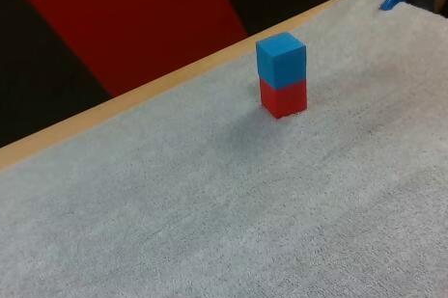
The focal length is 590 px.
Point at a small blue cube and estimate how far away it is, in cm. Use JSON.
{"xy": [281, 53], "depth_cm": 58.3}
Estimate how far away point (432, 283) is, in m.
0.447
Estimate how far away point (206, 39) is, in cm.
108.9
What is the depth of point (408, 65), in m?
0.683
